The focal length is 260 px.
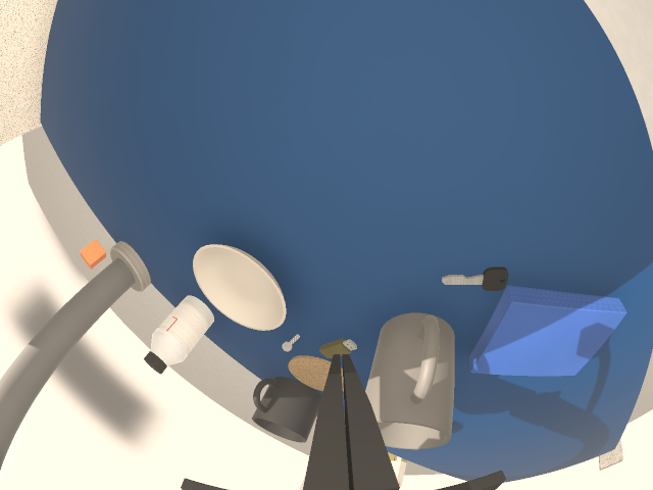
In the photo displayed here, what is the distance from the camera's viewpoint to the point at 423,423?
0.133 metres

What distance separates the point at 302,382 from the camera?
1.157ft

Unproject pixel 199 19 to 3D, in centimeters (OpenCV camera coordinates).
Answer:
(-9.6, -17.1, 13.1)

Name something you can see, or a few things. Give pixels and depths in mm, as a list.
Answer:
- coaster (311, 371): 322 mm
- mug (403, 377): 166 mm
- bolt (288, 344): 294 mm
- bottle (179, 334): 280 mm
- box (544, 332): 158 mm
- key (484, 280): 174 mm

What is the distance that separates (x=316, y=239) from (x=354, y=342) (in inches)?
5.03

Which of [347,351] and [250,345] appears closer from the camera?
[347,351]

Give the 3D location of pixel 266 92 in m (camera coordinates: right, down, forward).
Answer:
(-0.040, -0.103, 0.154)

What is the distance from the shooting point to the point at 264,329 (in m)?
0.264

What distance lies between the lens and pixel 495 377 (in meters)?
0.233

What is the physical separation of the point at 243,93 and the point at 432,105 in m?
0.126

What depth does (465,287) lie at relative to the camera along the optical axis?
0.186 m

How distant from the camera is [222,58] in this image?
0.480 ft

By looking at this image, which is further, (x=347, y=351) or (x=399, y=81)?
(x=347, y=351)

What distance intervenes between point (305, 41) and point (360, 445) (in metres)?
0.215

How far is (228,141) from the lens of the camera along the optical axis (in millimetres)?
183

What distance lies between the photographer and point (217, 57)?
14.7 centimetres

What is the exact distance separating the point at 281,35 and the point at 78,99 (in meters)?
0.336
